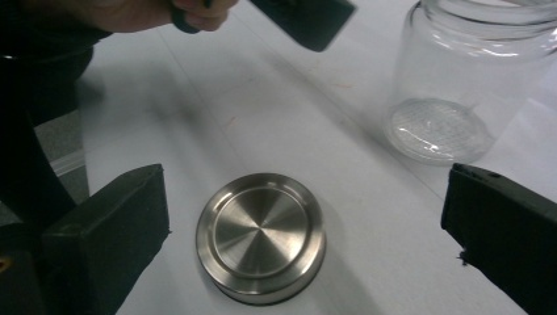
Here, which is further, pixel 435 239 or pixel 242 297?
pixel 435 239

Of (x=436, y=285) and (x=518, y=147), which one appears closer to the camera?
(x=436, y=285)

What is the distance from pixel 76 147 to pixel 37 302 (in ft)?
4.666

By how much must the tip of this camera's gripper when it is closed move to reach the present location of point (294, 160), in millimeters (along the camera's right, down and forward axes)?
(3, -4, 94)

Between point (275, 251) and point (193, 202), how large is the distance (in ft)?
0.243

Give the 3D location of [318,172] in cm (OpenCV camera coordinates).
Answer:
(2.8, 1.1, 19.8)

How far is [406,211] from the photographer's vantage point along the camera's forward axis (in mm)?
173

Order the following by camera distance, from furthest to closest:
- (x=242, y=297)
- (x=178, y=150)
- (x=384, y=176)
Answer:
1. (x=178, y=150)
2. (x=384, y=176)
3. (x=242, y=297)

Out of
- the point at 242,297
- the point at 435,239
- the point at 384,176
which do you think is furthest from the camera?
the point at 384,176

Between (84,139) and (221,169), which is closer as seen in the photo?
(221,169)

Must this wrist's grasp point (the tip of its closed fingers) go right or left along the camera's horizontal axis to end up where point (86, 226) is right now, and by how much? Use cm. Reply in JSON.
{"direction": "left", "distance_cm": 4.7}

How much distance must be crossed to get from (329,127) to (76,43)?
182 mm

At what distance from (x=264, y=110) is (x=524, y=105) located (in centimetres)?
20.2

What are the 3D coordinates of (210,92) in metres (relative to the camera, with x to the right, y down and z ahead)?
(-0.062, -0.060, 0.265)

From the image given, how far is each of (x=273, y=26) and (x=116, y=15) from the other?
7.53 inches

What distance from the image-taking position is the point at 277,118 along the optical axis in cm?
23.5

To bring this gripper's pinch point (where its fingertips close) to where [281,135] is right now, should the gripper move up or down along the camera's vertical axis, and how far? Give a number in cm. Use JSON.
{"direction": "up", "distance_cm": 2.3}

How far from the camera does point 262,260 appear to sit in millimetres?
146

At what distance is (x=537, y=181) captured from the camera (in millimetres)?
177

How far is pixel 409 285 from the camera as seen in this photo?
5.82 inches

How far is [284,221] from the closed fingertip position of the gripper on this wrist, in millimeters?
54

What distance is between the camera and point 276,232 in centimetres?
15.4

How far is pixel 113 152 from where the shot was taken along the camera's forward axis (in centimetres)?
22.9

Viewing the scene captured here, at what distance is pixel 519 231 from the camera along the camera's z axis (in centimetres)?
6.7

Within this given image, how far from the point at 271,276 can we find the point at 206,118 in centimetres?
15.0

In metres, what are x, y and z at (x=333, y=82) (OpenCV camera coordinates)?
(0.050, -0.068, 0.258)

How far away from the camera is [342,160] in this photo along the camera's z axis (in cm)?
20.2
